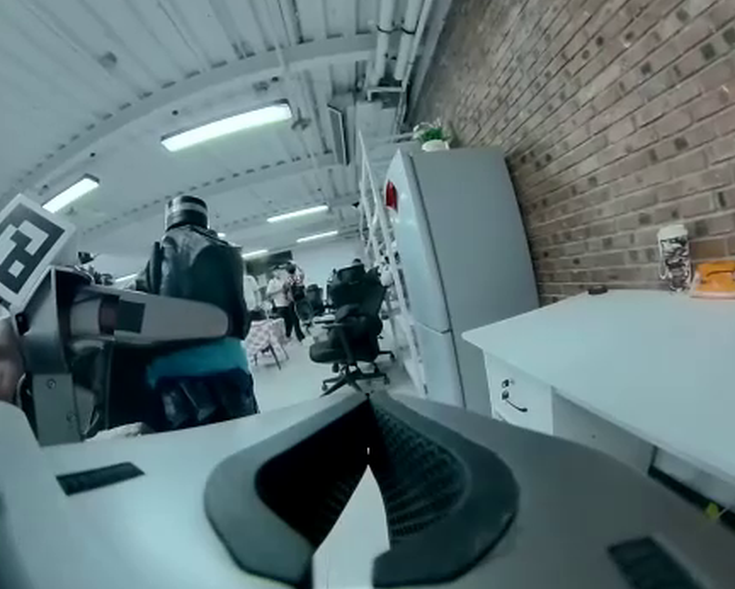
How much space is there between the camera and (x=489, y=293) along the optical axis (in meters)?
1.089

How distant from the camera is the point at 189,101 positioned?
1495mm

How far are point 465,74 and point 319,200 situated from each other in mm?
2846

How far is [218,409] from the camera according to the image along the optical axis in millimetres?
171

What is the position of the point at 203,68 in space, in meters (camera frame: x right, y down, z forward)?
(-1.326, -1.752, 1.389)

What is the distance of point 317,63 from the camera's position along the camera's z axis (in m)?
1.501

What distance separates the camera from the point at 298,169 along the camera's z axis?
329.6 centimetres

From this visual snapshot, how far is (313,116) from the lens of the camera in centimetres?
238.8

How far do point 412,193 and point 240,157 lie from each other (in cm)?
288.4

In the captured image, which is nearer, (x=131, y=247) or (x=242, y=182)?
(x=242, y=182)

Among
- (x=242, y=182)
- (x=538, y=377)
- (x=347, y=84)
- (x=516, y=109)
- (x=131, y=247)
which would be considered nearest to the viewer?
(x=538, y=377)

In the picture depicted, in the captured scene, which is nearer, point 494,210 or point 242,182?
point 494,210

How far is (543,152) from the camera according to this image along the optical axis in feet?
2.874

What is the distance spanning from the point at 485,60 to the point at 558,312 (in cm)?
129.5

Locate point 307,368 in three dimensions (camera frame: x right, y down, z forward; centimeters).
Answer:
(-75.9, 94.3, 319.7)

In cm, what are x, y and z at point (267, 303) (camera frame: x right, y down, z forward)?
(-150.8, 15.8, 378.8)

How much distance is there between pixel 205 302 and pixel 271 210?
3986 millimetres

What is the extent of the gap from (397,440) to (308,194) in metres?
3.968

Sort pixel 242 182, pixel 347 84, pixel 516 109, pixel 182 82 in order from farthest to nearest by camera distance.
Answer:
pixel 242 182, pixel 347 84, pixel 182 82, pixel 516 109

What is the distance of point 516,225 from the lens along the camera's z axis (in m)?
1.087

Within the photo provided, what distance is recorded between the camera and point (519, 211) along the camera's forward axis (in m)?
1.162

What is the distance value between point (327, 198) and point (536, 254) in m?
3.175
